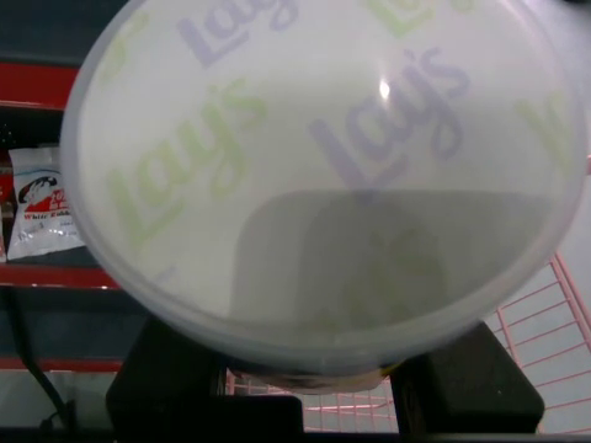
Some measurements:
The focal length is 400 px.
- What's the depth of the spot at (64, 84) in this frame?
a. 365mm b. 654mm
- a
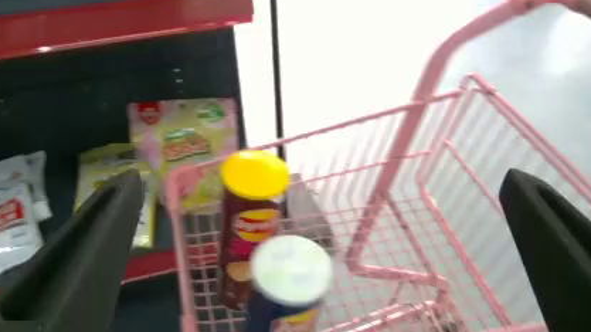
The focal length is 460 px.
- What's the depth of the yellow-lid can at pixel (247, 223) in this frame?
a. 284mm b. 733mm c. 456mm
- c
